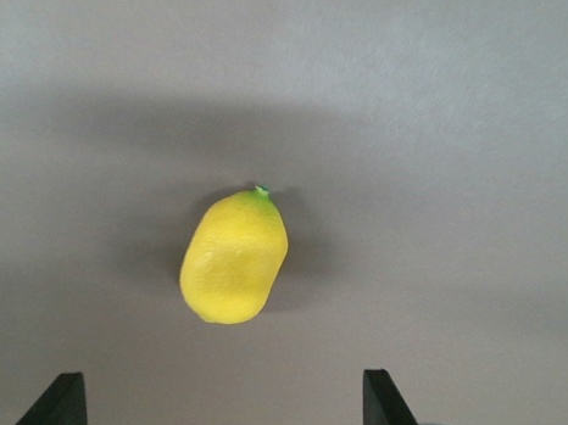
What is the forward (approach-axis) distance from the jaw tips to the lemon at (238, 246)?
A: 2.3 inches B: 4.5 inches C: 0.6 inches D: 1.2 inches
B

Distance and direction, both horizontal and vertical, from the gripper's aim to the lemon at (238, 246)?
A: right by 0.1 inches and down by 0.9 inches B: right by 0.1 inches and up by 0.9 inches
B

